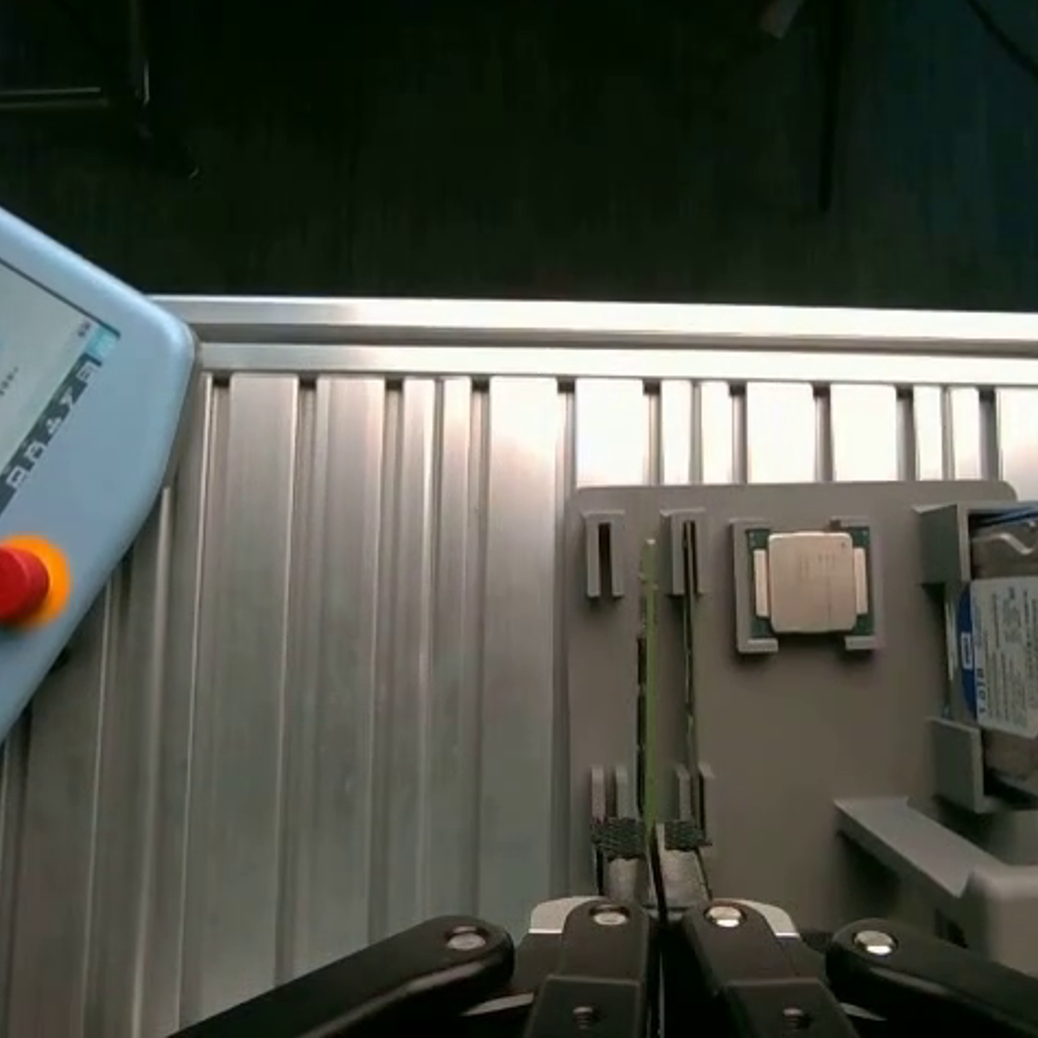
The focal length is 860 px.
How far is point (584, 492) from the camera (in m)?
0.391
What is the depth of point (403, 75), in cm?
132.3
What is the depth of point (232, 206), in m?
1.275
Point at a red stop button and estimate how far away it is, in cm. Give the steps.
Pixel: (3, 580)
Edges: (3, 547), (3, 623)
Size in the image = 623 - 547 = 76 px
Actual size ~ 2.9 cm
Distance = focal length * actual size / size in the image = 860 * 2.9 / 76 = 32.8 cm
